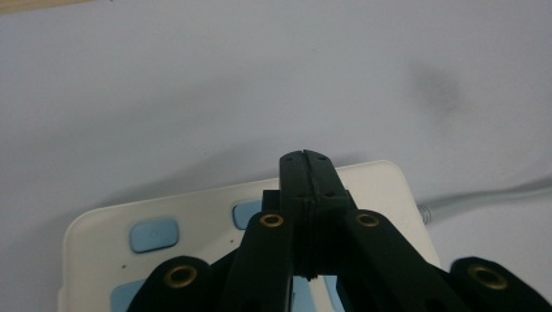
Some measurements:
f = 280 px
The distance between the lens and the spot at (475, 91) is 0.258m.
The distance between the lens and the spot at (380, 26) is 0.254m.
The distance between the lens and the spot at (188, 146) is 0.165m.
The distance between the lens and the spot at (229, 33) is 0.204m.
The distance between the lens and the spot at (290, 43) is 0.217m.
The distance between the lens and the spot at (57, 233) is 0.133m.
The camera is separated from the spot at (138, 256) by 0.111m.
